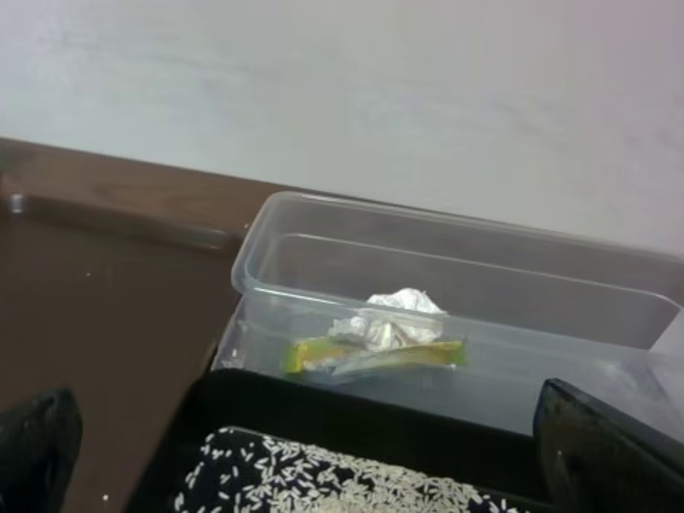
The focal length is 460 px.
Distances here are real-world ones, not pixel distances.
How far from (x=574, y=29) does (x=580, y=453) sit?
1.714ft

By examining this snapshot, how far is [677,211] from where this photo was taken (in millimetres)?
567

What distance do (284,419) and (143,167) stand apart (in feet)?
1.452

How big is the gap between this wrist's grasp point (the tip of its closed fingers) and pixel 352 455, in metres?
0.190

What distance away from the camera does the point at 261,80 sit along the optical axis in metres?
0.538

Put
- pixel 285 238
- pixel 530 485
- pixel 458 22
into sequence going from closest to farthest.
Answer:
pixel 530 485 → pixel 285 238 → pixel 458 22

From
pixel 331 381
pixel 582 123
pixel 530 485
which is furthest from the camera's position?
pixel 582 123

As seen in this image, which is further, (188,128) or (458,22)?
(188,128)

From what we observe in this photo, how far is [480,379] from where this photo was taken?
300 mm

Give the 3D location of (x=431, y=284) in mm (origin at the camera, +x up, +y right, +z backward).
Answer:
(-21, 67, -363)

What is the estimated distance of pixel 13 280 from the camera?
14.12 inches

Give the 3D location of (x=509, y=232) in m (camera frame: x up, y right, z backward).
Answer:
(0.017, 0.120, -0.348)

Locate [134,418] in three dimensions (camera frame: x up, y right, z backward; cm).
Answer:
(-9.9, -12.6, -27.0)

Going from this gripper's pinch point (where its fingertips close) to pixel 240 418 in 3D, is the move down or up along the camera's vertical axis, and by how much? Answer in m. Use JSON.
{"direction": "down", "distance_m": 0.060}

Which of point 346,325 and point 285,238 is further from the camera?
point 285,238

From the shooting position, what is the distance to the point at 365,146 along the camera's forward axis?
1.851 feet

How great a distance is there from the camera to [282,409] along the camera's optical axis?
0.262 meters

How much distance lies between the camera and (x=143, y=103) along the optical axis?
0.563 metres

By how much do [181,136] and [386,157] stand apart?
26.3 cm

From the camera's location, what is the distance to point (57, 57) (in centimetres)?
54.4

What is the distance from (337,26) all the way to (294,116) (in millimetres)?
110

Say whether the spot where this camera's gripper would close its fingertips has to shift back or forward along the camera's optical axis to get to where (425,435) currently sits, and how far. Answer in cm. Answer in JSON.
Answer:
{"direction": "forward", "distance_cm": 16.1}

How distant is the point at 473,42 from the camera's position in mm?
500

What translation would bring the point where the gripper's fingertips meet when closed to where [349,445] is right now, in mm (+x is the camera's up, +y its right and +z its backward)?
(-73, 13, -170)

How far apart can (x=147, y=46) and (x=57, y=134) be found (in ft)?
0.616

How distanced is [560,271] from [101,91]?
1.823 ft

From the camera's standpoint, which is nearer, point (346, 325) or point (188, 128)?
point (346, 325)
